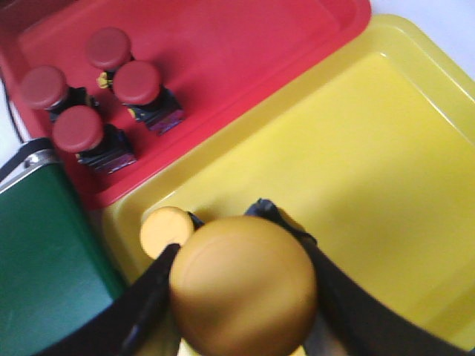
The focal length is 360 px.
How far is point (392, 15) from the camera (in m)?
0.344
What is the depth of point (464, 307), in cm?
28.1
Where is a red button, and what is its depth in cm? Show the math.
Location: (78, 131)
Endpoints: (51, 134), (102, 124)
Apparent span = √((102 - 51)² + (134 - 124)²) = 52 px
True span ≈ 3.9 cm
Depth = focal length · true span / apparent span = 360 · 3.9 / 52 = 27.0 cm
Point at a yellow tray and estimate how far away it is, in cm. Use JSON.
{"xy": [361, 148], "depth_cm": 32.9}
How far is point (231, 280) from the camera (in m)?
0.087
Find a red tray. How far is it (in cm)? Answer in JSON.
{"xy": [223, 55], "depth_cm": 36.9}
